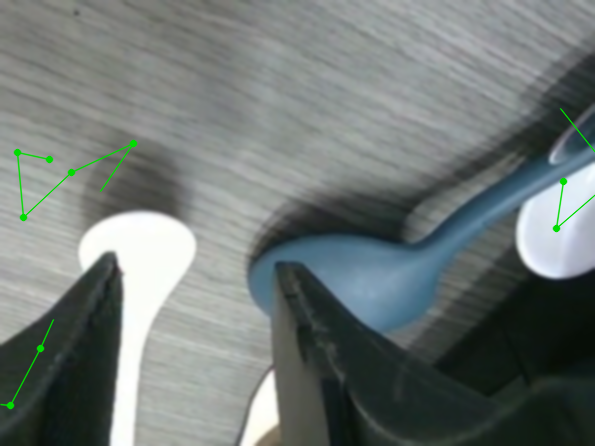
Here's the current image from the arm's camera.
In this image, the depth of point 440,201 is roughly 18.4 cm.
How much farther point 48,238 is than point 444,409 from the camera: 9.3 cm.
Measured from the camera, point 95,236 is 16.2 cm away.
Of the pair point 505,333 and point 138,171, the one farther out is point 505,333.
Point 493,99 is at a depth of 16.5 cm.
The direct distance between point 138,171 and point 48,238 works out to 2.8 cm.
